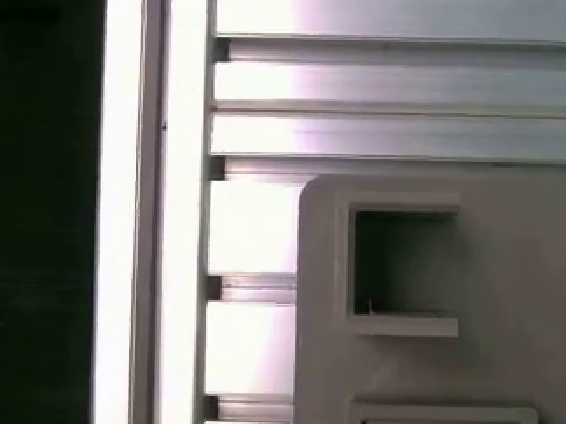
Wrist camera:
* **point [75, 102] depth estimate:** 45.4 inches.
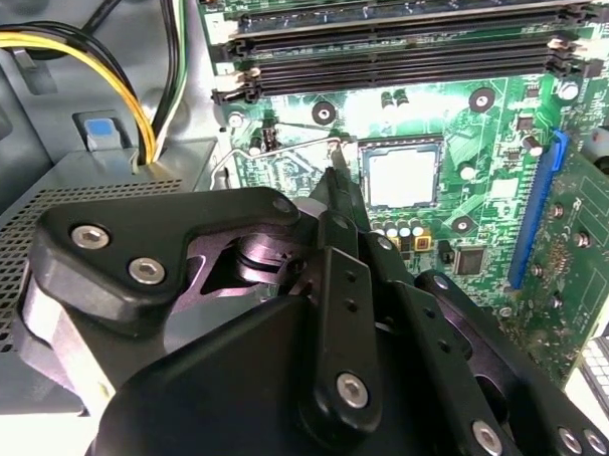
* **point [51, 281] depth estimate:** 2.7 inches.
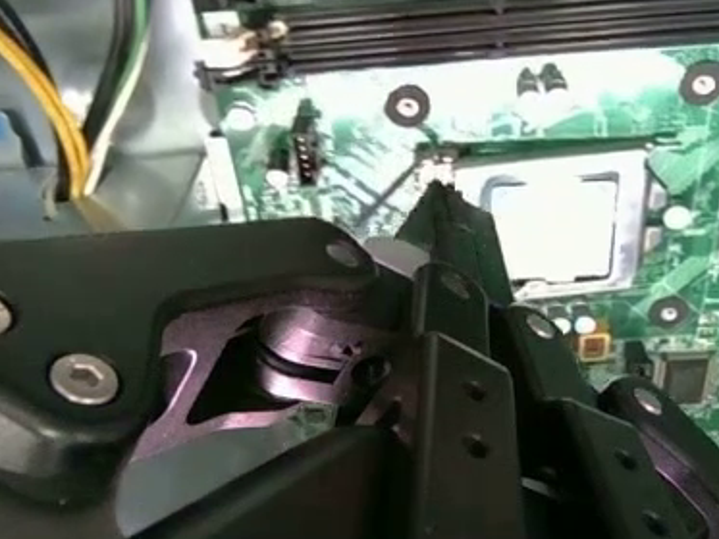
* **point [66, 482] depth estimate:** 2.8 inches.
